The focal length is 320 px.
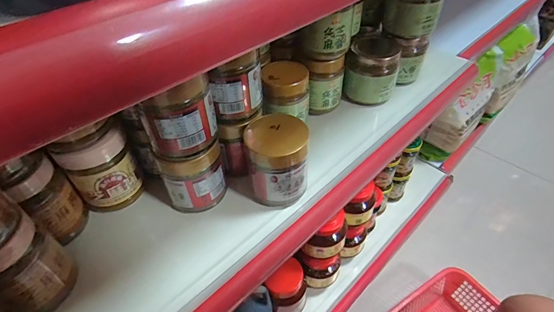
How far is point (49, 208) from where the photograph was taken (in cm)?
35.6

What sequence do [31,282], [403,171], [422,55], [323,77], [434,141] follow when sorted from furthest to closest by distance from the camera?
[434,141]
[403,171]
[422,55]
[323,77]
[31,282]

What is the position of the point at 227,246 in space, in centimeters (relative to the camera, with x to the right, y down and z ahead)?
(-6.2, 11.4, 40.5)

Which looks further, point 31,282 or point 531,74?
point 531,74

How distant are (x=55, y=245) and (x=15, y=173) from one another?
0.084 metres

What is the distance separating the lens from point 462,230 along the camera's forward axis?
138.2 centimetres

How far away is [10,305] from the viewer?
0.301 m

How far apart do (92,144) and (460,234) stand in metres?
1.482

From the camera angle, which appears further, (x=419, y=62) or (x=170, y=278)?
(x=419, y=62)

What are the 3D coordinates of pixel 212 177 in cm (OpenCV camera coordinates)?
(-7.8, 2.6, 38.9)

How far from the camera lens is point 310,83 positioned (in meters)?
0.502

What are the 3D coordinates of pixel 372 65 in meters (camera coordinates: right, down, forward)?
(0.155, -0.147, 0.520)

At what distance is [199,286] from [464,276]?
0.642 metres

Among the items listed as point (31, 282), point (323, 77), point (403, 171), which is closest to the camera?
point (31, 282)

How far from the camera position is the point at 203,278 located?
1.271 feet

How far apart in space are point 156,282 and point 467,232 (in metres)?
1.394

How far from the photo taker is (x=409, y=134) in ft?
1.769

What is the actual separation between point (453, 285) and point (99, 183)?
2.593 feet

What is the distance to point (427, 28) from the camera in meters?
0.538

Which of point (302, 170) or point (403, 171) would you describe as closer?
point (302, 170)

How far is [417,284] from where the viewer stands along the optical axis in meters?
0.822

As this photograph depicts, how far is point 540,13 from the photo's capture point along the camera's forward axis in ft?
4.349

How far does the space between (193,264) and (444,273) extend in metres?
0.638
